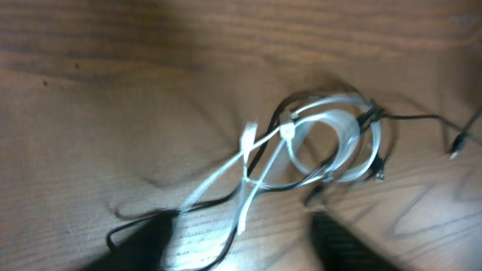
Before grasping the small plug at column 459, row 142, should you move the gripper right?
Yes.
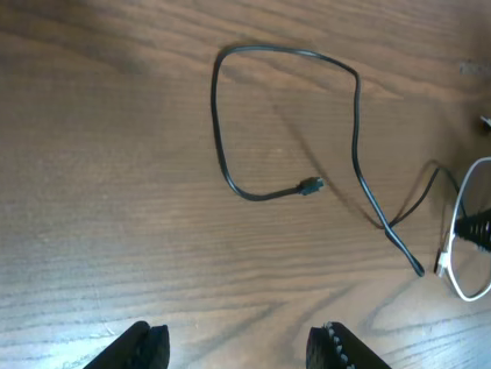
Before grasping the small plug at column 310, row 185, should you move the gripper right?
Yes.
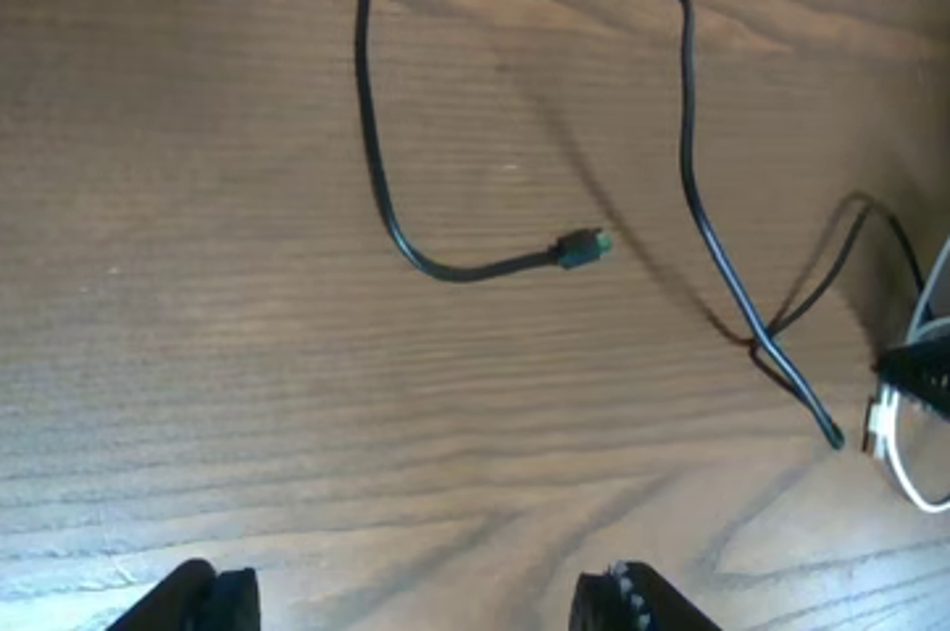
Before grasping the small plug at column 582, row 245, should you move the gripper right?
Yes.
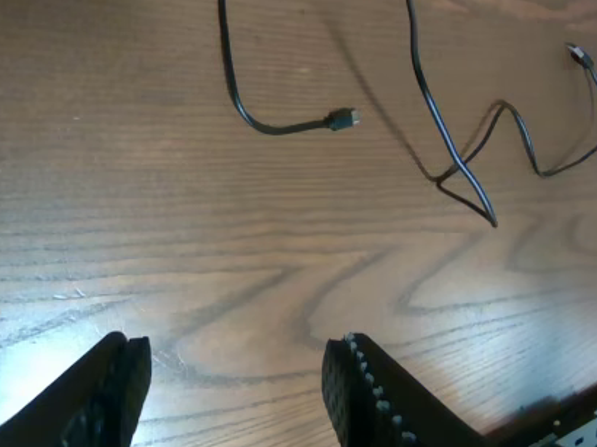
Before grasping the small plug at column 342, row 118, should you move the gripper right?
Yes.
